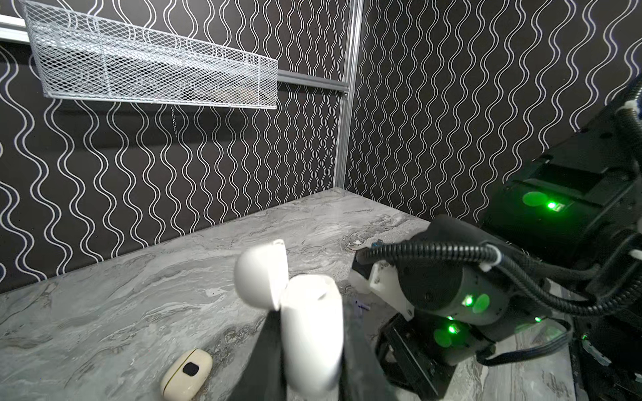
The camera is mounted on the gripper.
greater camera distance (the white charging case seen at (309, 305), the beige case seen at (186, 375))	the beige case
